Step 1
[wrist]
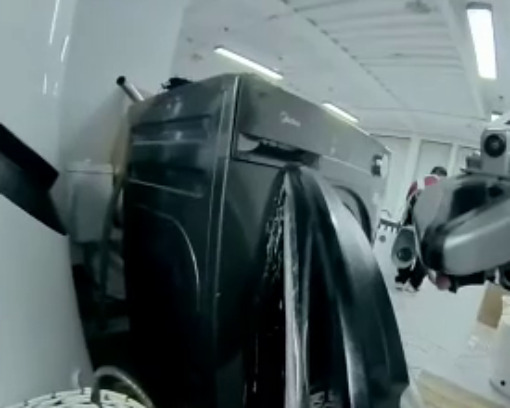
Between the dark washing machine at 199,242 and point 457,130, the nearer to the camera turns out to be the dark washing machine at 199,242.
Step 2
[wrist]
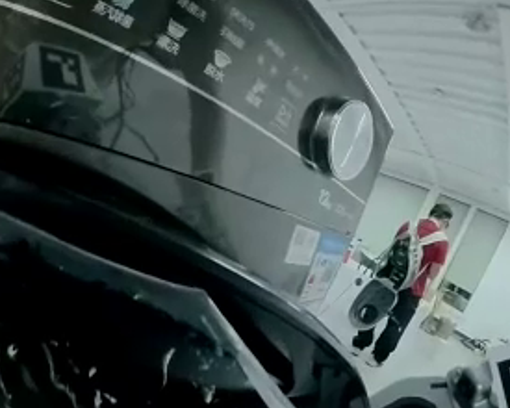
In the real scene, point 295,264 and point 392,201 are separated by 225.7 inches, point to point.
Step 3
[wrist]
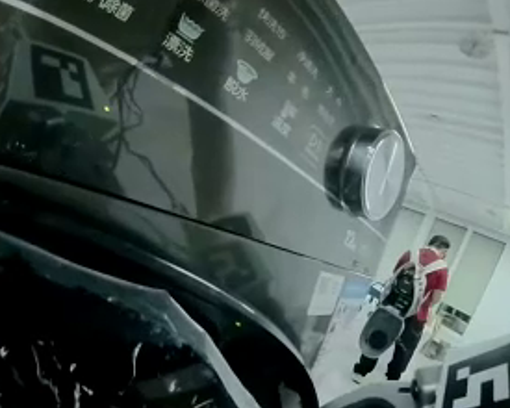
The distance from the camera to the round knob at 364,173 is 6.5 inches.
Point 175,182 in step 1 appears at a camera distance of 22.3 inches.
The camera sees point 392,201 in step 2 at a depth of 208.4 inches.
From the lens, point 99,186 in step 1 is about 48.8 inches away.
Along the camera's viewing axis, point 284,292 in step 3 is 6.5 inches out.
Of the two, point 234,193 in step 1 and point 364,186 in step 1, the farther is point 364,186 in step 1.
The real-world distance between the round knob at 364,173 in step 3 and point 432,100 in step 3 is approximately 127.2 inches.
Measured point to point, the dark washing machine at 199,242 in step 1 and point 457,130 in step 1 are 227.8 inches apart.
